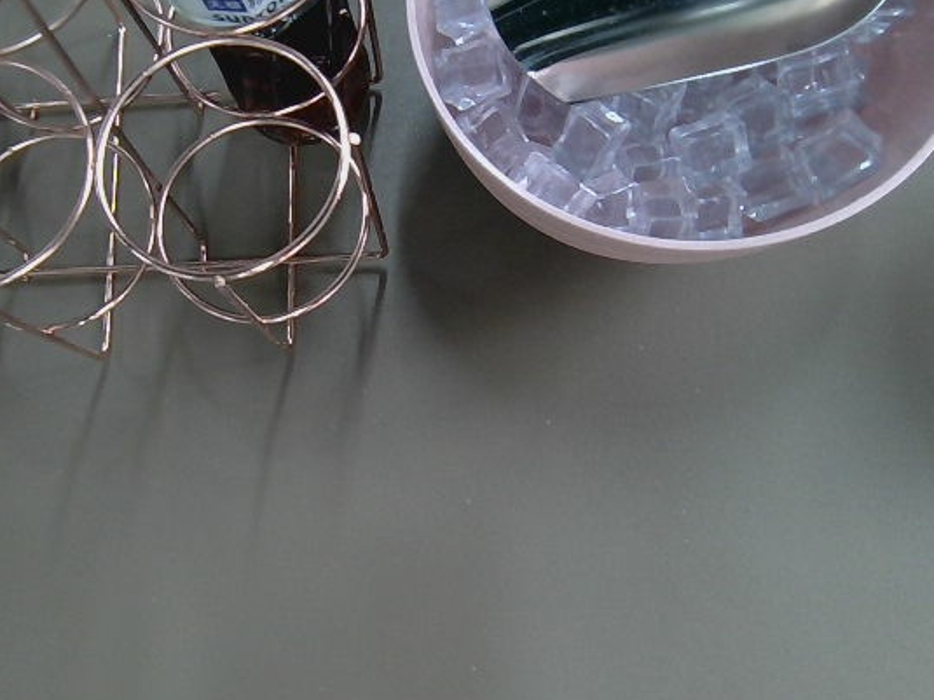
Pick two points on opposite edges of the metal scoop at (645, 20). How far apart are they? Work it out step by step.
Real span ≈ 12.7 cm
Edges: (494, 20), (861, 20)
Apparent span = 861 − 494 = 367 px
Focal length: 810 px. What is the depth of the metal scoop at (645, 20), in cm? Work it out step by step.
Depth = focal length × real span / apparent span = 810 × 12.7 / 367 = 28.0 cm
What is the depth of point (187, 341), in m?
0.383
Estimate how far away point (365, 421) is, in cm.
36.7
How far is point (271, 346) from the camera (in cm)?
37.9
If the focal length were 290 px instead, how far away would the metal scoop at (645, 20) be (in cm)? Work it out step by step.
Depth = focal length × real span / apparent span = 290 × 12.7 / 367 = 10.0 cm
